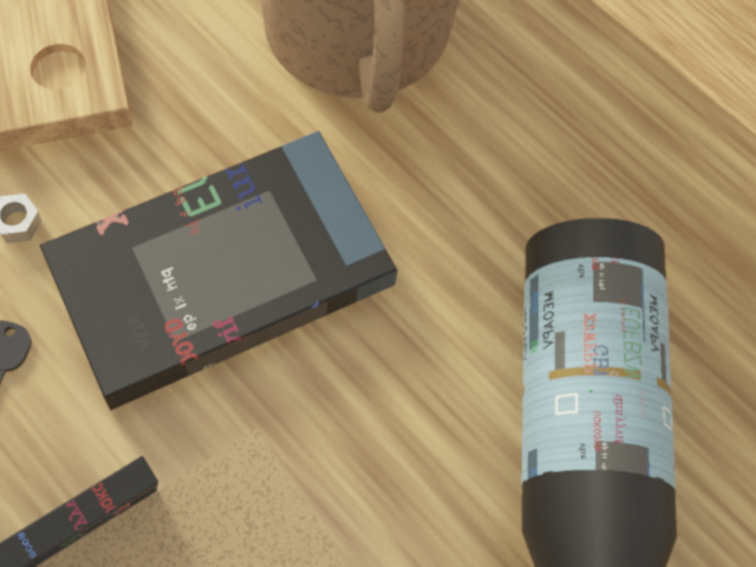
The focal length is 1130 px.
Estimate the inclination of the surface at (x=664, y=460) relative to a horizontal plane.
46 deg.
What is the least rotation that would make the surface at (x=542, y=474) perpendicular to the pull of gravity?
57 deg.
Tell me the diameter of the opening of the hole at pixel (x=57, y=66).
2.2 cm.
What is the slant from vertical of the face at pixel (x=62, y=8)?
90 deg.
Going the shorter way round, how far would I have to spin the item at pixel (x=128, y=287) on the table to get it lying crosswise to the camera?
27 deg.
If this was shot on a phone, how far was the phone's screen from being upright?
65 deg.
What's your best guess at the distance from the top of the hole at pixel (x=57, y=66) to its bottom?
0.5 cm.
